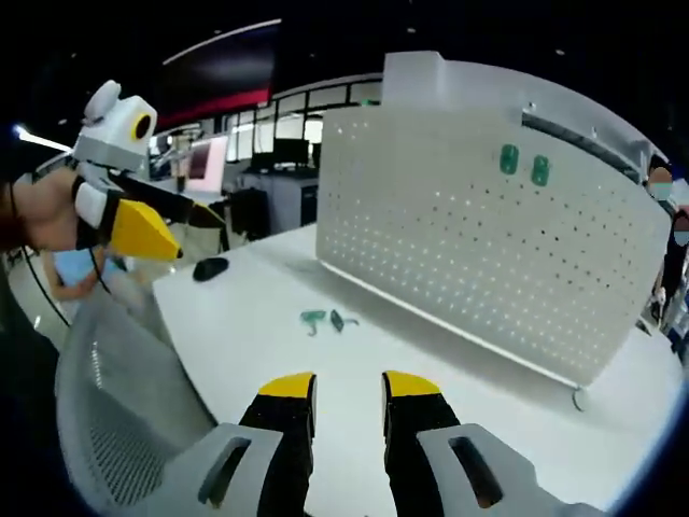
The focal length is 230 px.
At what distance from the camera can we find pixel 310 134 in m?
4.04

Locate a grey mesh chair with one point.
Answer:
(118, 420)

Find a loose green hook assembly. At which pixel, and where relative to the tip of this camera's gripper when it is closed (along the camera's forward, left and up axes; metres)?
(312, 317), offset (0.265, 0.075, -0.033)

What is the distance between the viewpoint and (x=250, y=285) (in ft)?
1.52

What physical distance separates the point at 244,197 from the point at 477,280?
8.648 ft

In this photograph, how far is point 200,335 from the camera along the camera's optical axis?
31.6cm

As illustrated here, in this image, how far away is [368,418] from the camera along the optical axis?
238 mm

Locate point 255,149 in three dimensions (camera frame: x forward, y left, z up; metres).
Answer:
(4.692, 2.263, 2.864)

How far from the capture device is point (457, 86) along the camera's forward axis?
189.2cm

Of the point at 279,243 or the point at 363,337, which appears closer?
the point at 363,337

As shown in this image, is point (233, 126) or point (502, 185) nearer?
point (502, 185)

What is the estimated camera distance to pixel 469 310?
1.173 ft

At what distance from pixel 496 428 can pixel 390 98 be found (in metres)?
3.10

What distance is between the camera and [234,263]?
21.26 inches

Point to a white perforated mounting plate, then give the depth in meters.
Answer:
[483,247], 0.311 meters

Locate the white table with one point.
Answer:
[249,345]

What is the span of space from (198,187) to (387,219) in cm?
77.5

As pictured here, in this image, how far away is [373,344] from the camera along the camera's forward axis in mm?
355

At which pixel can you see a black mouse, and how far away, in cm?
(210, 269), 46.5 cm

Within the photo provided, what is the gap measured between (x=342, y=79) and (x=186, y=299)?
173.77 inches

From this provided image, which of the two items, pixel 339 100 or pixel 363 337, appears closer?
pixel 363 337

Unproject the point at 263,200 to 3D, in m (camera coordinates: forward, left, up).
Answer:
(2.513, 1.021, 0.788)
